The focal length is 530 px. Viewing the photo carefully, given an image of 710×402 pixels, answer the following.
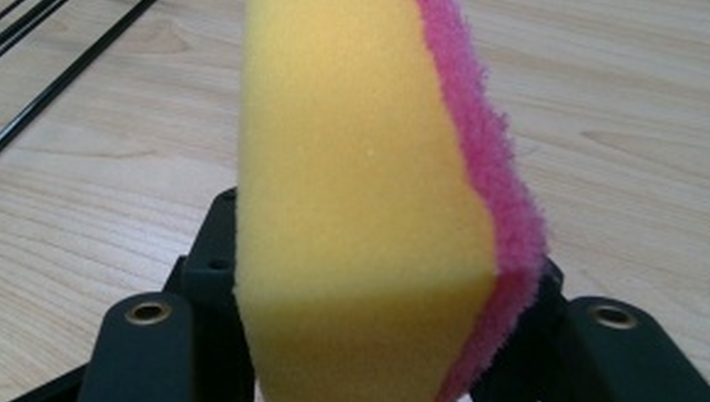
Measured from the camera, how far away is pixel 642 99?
8.90 inches

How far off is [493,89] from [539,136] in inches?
1.17

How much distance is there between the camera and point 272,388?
0.063 meters

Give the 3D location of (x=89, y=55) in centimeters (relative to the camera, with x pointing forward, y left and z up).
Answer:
(23.4, 12.2, 6.7)

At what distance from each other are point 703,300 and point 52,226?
0.709 ft

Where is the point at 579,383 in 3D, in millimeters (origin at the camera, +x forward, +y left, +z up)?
(68, -28, -23)

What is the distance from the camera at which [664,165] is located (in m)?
0.205

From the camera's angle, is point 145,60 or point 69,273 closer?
point 69,273

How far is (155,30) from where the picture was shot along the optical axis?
0.250 m

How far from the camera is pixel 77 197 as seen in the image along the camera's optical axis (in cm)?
18.9

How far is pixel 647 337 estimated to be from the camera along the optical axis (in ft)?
0.235

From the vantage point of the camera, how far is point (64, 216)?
18.4 cm

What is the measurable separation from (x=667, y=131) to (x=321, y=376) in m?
0.204

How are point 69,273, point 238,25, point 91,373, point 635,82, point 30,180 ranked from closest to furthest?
point 91,373 → point 69,273 → point 30,180 → point 635,82 → point 238,25

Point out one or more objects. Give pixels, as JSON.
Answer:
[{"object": "yellow sponge", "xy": [363, 199]}]

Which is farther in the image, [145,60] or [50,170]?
[145,60]

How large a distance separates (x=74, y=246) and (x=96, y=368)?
13.5cm

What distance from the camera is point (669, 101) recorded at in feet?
0.740
